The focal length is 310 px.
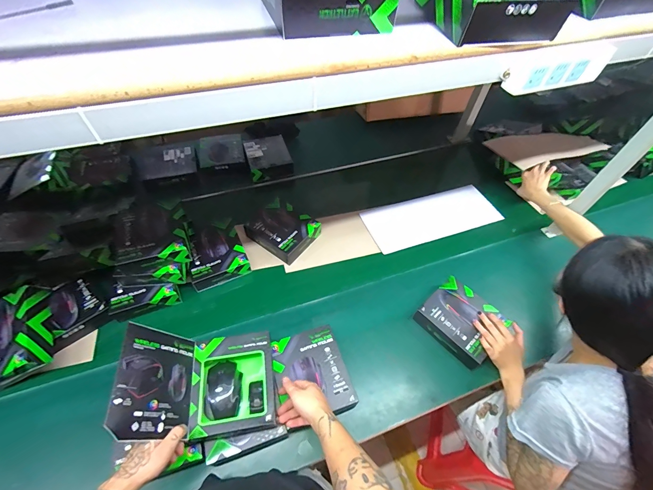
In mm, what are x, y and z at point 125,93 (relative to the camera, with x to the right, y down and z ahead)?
(-207, -156, 316)

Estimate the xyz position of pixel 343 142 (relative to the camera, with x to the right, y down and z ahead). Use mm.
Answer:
(72, -440, 1317)

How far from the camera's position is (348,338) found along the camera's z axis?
0.794 metres

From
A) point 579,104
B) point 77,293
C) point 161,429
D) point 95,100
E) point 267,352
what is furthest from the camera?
point 579,104

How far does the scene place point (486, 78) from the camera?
0.465 metres

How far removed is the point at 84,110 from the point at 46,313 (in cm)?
60.2

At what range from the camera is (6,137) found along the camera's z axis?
0.306 m

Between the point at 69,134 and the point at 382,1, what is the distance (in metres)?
0.404

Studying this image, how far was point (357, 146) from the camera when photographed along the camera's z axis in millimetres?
1349

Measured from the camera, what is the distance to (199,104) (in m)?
0.348

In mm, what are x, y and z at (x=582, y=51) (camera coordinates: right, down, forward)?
(388, -294, 466)

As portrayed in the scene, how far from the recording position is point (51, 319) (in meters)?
0.688

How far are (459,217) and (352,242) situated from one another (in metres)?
0.388

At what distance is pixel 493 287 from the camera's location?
2.966 feet

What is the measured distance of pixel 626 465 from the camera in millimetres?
528

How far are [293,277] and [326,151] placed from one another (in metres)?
0.648

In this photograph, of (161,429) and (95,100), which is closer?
(95,100)

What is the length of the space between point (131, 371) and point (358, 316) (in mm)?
525

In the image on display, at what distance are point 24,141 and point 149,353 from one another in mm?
374

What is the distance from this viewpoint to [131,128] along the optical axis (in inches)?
13.31

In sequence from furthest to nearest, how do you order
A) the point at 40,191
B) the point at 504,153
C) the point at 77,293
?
the point at 504,153 → the point at 40,191 → the point at 77,293

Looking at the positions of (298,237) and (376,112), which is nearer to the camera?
(298,237)

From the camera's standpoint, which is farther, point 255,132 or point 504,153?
point 255,132
